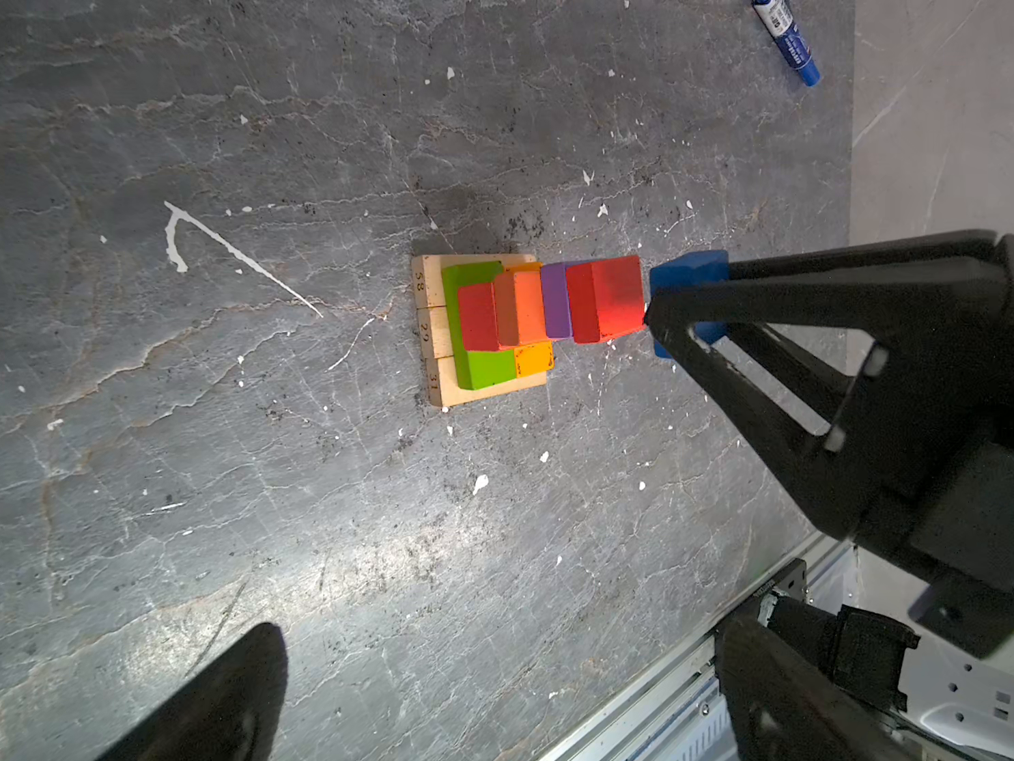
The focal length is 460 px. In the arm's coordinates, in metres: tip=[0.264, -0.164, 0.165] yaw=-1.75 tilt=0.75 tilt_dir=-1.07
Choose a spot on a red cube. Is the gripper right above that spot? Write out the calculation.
Red cube: pixel (608, 298)
Spot straight below the gripper: (309, 496)
Gap right in the image ~ 0.087 m
Gap up in the image ~ 0.082 m
Image right, in the arm's axes = (cos(yaw), sin(yaw)) = (cos(-1.75), sin(-1.75)) = (-0.178, -0.984)
Image up, in the arm's axes = (-sin(yaw), cos(yaw)) = (0.984, -0.178)
Move = gap right * image right + gap up * image up = 0.087 * (-0.178, -0.984) + 0.082 * (0.984, -0.178) = (0.065, -0.100) m
Goal = tip + move = (0.264, -0.164) + (0.065, -0.100) = (0.329, -0.264) m
Length of the move = sqrt(0.065**2 + (-0.100)**2) = 0.119 m
Lined up (within 0.02 m)? 0.119 >= 0.02, so no
